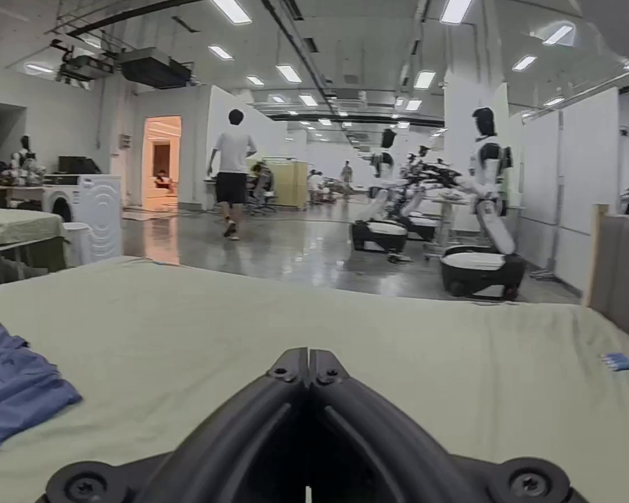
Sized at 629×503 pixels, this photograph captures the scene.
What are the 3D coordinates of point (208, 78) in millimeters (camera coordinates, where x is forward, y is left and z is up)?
(8102, 3062, 4967)

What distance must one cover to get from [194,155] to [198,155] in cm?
11.0

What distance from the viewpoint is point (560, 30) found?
4946 mm

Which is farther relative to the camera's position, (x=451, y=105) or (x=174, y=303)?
(x=451, y=105)

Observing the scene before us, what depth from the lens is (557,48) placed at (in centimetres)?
553.7

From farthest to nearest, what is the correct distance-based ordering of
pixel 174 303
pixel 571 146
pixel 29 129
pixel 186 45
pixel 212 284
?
pixel 186 45 → pixel 29 129 → pixel 571 146 → pixel 212 284 → pixel 174 303

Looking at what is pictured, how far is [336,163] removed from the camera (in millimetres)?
7885

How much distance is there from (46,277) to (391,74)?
8.924 meters

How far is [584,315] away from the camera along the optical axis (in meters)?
0.834

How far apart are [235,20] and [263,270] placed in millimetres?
4016

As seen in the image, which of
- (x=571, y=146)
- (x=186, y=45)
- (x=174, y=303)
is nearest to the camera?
(x=174, y=303)

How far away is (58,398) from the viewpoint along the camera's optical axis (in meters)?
0.385

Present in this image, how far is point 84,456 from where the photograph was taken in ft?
0.993

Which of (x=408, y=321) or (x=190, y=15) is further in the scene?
(x=190, y=15)

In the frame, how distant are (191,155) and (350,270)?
5.738m

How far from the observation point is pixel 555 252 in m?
2.810

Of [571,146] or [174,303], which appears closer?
[174,303]

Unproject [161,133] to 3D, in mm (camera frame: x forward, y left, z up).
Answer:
(7333, 3944, 2970)

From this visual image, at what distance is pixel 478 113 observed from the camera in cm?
232.0

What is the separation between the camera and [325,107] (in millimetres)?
8107

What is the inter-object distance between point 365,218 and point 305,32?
20.819 feet

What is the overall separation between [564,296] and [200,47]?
32.741 ft

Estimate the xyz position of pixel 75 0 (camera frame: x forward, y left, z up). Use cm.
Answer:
(462.0, 572.5, 579.6)
